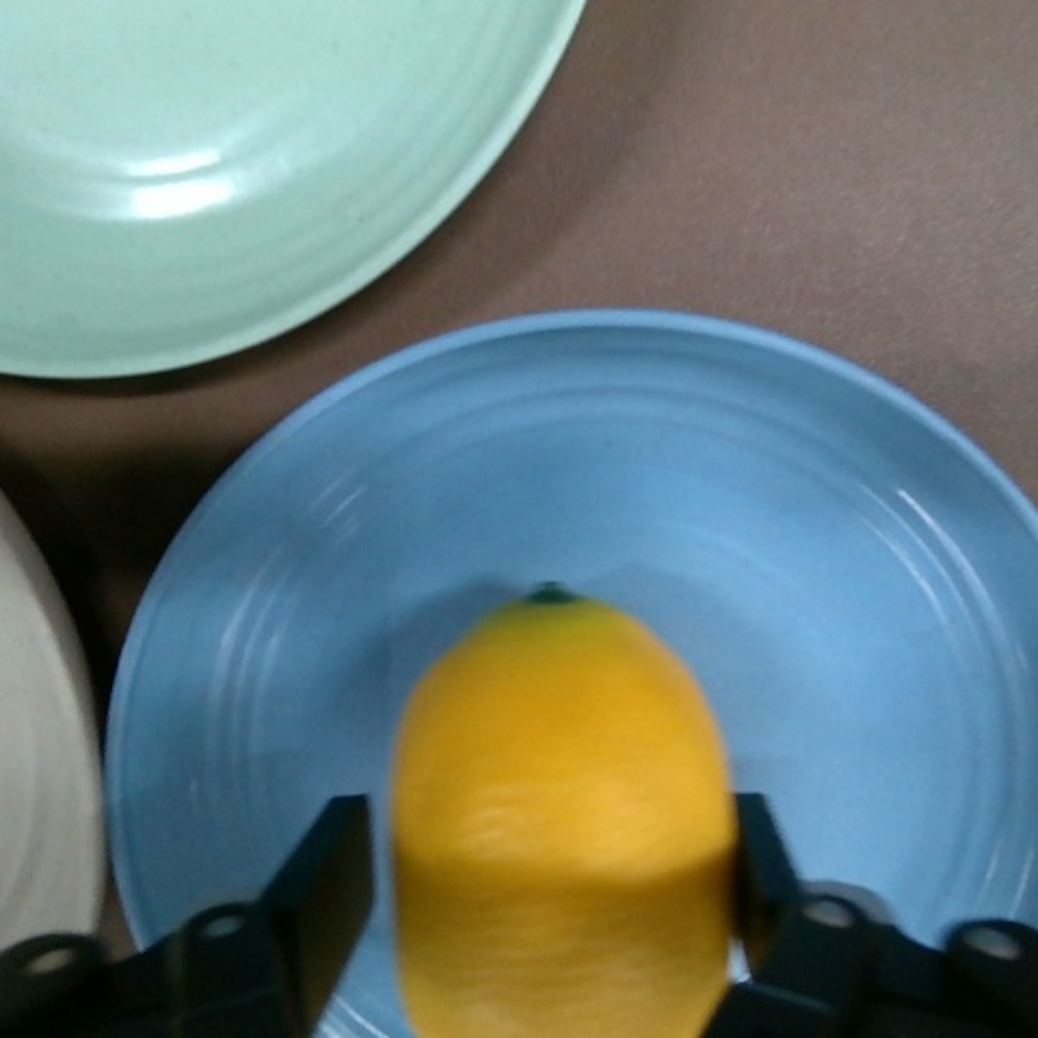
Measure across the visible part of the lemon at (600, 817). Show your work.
Real size ≈ 5.5 cm
Edge pixels: (392, 817), (736, 817)
Apparent size = 736 - 392 = 344 px
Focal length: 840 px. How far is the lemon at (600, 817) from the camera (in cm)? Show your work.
Depth = focal length · real size / apparent size = 840 · 5.5 / 344 = 13.4 cm
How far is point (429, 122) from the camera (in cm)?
14.5
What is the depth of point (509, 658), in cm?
13.7
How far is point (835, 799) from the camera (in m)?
0.176
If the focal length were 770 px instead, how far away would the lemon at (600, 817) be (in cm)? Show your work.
Depth = focal length · real size / apparent size = 770 · 5.5 / 344 = 12.3 cm
